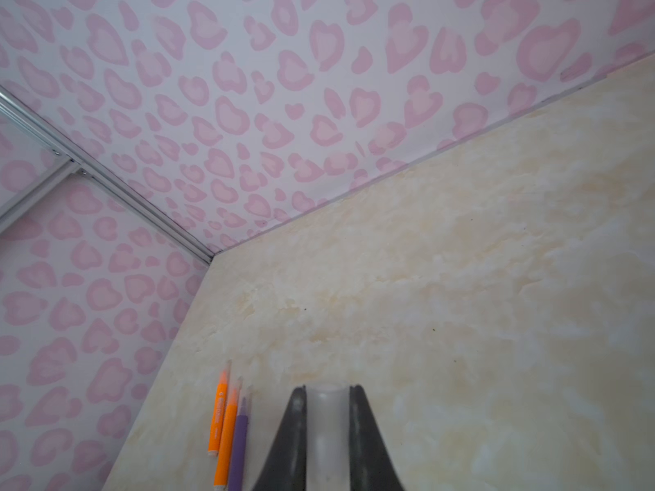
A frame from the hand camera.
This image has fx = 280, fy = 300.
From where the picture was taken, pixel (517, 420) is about 23 cm away.
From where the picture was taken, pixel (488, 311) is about 30 cm away.
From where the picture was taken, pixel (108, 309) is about 65 cm away.
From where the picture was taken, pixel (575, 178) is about 33 cm away.
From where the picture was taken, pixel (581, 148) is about 34 cm away.
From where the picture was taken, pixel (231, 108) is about 54 cm away.
